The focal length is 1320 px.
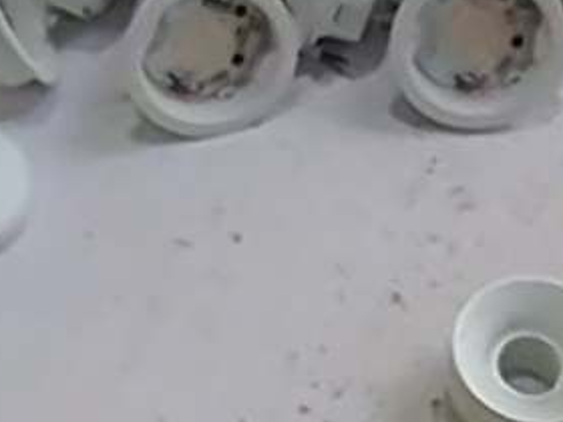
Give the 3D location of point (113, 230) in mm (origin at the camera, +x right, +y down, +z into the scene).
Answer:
(-69, 8, 540)

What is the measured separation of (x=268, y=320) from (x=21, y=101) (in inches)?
6.15

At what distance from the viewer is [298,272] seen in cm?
52.7

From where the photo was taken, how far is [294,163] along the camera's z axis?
559mm

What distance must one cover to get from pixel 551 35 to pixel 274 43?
117 millimetres

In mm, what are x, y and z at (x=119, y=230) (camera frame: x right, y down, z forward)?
(-66, 8, 540)

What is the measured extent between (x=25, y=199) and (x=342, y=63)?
0.15 meters

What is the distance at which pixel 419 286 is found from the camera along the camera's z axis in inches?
20.52

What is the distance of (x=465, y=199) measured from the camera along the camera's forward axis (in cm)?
54.5

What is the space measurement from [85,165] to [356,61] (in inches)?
5.12

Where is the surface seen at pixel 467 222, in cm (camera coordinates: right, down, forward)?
(7.6, 0.4, 53.8)

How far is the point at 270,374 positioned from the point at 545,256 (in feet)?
0.40

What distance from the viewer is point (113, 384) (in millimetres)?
500

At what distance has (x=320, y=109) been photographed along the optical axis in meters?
0.58

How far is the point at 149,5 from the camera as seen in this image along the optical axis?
548 mm

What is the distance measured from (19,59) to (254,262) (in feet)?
0.43

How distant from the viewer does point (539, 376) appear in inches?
19.60

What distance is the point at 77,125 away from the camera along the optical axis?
574 mm
